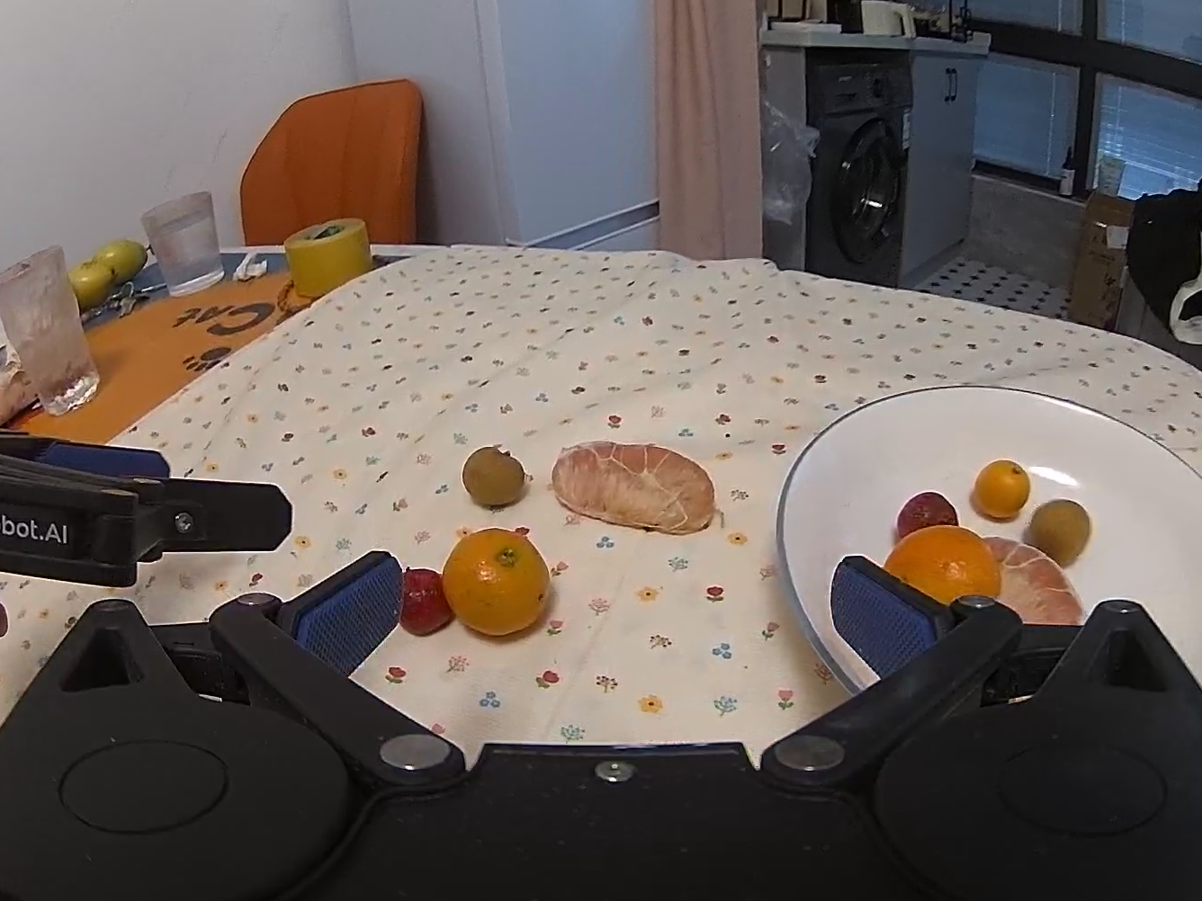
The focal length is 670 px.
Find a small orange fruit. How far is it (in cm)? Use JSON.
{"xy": [497, 577], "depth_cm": 22.5}
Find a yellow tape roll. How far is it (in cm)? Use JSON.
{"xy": [327, 257], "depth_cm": 54.5}
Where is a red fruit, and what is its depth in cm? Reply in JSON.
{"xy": [422, 602], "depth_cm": 23.3}
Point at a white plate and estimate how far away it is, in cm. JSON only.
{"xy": [1167, 545], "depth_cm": 20.6}
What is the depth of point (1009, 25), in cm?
198.7
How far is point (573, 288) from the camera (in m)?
0.52
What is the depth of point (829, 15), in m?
1.74
